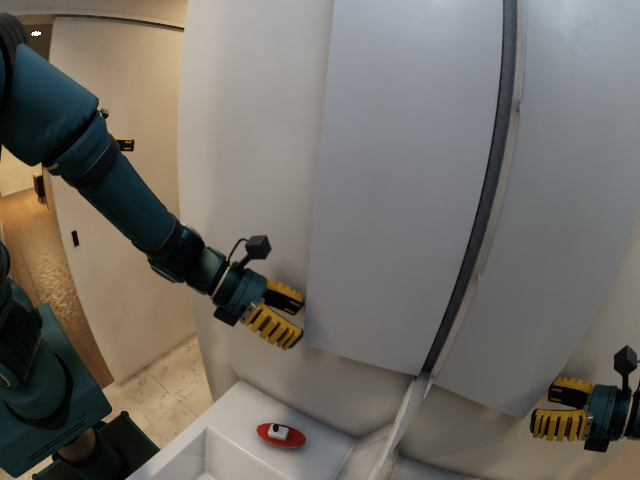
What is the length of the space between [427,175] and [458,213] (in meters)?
0.054

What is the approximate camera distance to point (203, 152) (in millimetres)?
484

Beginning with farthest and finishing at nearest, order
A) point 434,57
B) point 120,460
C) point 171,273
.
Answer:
point 120,460
point 171,273
point 434,57

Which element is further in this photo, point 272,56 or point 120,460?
point 120,460

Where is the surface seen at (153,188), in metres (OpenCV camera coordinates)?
(-0.868, -0.269, 1.334)

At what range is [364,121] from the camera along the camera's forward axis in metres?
0.296

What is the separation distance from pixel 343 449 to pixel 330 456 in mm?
34

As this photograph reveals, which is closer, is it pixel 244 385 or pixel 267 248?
pixel 267 248

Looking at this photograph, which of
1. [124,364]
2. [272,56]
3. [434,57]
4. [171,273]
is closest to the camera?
[434,57]

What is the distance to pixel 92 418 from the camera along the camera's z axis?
36.6 centimetres

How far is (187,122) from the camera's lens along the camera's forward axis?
48.3 centimetres

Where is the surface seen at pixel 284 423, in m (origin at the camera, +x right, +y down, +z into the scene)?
(-0.080, 0.416, 0.568)

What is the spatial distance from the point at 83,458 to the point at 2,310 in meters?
0.600

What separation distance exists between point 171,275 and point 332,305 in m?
0.220

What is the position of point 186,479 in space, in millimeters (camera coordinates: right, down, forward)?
(-294, 527, 440)

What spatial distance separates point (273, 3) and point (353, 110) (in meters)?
0.239

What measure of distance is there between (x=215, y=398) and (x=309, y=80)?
3.026ft

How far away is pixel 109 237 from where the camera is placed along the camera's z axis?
1.163 m

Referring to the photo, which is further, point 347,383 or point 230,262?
point 347,383

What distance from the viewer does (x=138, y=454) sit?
2.080 feet

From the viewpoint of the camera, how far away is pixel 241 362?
25.24 inches

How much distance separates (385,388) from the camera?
45.5 centimetres

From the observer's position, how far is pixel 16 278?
1907 millimetres
